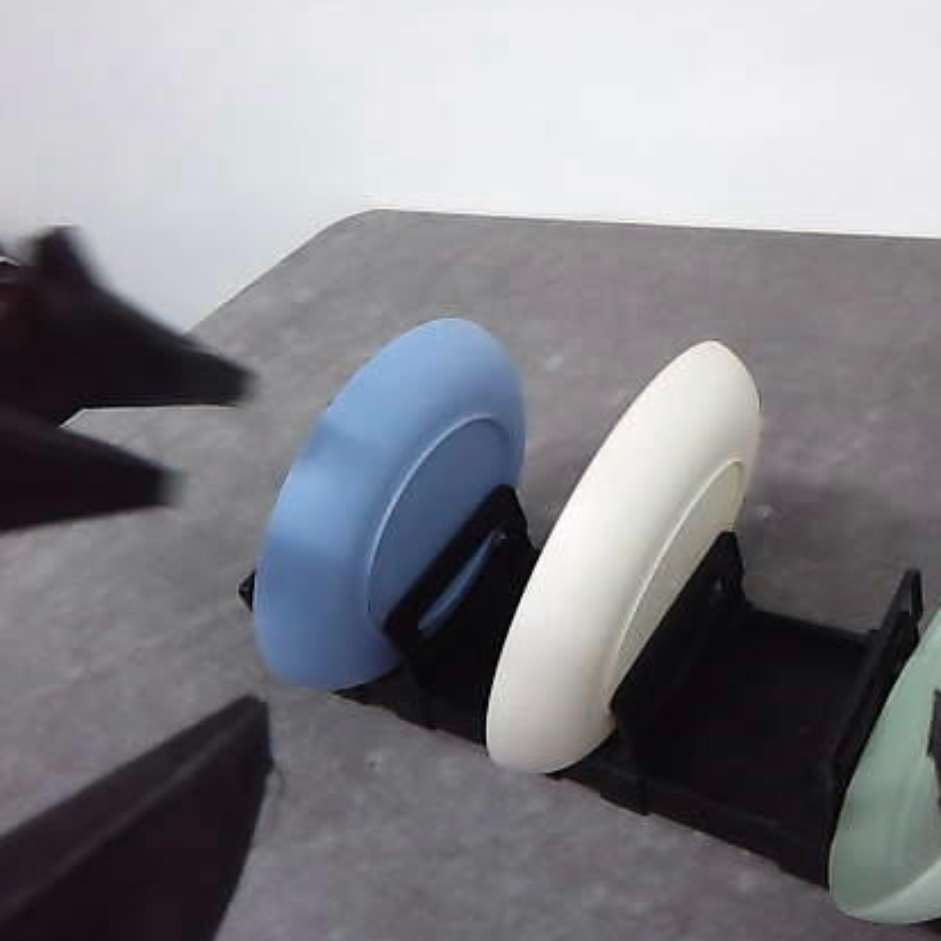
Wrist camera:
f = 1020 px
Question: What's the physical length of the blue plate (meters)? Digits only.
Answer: 0.184

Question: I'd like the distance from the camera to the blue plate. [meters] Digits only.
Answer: 0.458

